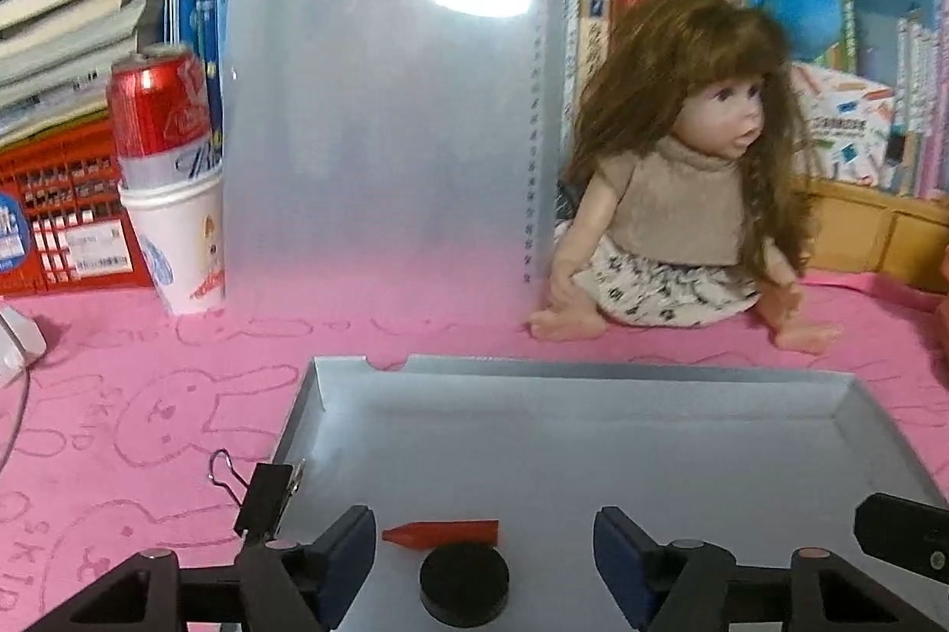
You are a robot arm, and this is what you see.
In this picture, how far from the camera is the black disc located at <462, 579>? Tell me briefly. Its depth is about 8.0 in.
For this image, determine the depth of the doll located at <690, 225>. Tell me briefly. Somewhere near 14.1 in.
What width must the gripper clear to close on the black disc located at <462, 579>? Tell me briefly. roughly 1.3 in
